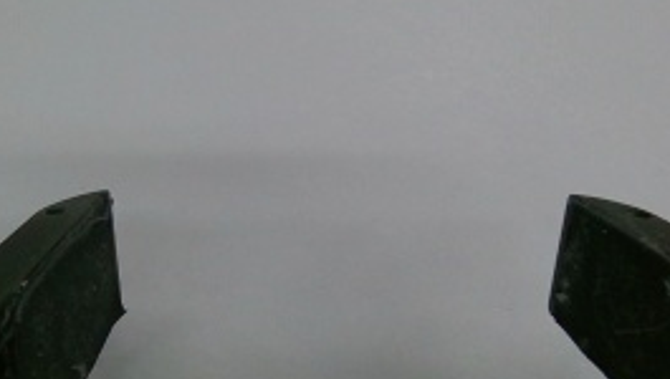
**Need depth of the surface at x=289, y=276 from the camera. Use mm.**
~144 millimeters

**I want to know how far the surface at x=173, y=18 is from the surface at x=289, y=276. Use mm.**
~114 millimeters

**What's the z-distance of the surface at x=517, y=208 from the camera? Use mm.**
~170 millimeters

